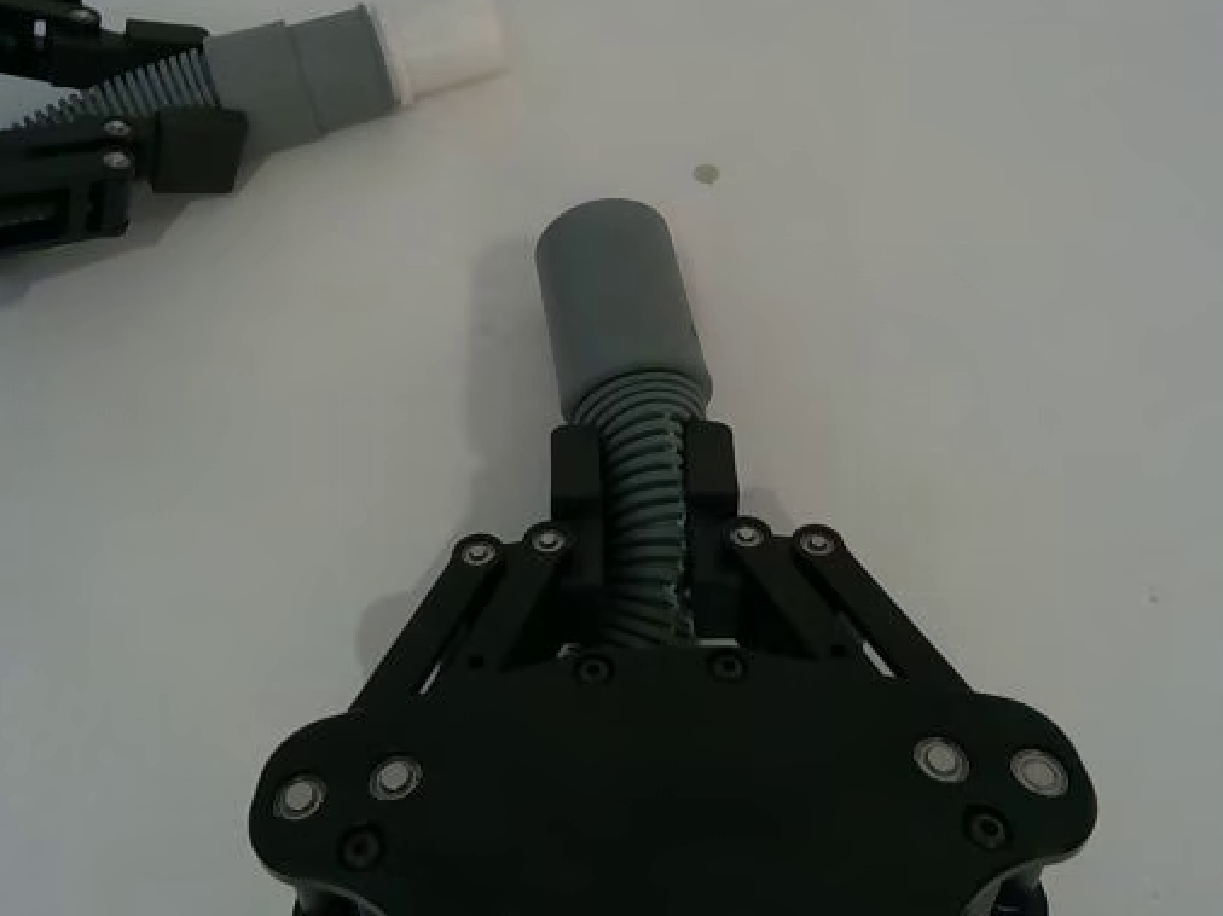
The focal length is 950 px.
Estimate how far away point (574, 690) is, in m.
0.110
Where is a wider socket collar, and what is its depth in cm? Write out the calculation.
Location: (619, 303)
Edges: (548, 322), (688, 296)
Apparent size = sqrt((688 - 548)**2 + (322 - 296)**2) = 142 px
Real size ~ 2.7 cm
Distance from the camera = focal length * real size / apparent size = 950 * 2.7 / 142 = 18.1 cm
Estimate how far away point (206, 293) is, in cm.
18.7
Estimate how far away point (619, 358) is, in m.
0.169
